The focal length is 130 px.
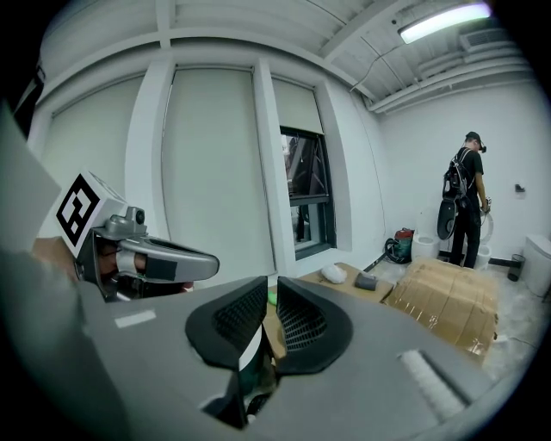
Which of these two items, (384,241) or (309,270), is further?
(384,241)

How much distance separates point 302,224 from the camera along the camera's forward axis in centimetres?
165.0

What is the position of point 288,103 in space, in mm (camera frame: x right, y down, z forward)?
(156, -1258, 1173)

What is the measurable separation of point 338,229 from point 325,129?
4.021 feet

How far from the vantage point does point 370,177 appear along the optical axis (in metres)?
1.459

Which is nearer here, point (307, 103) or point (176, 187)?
point (176, 187)

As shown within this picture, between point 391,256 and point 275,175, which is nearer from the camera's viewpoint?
point 275,175

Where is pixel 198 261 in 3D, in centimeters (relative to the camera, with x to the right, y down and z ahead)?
(-8.0, 4.7, 12.1)

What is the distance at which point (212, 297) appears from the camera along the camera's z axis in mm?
63

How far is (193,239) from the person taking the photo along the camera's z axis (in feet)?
2.883

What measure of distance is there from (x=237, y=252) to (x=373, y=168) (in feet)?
6.524

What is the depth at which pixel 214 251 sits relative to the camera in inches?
37.20

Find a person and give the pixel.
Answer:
[465,202]

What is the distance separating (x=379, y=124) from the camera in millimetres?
1682

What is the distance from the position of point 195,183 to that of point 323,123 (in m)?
1.566

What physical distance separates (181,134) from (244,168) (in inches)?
23.35

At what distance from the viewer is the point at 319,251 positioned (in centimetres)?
149.0

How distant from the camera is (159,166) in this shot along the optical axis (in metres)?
0.735
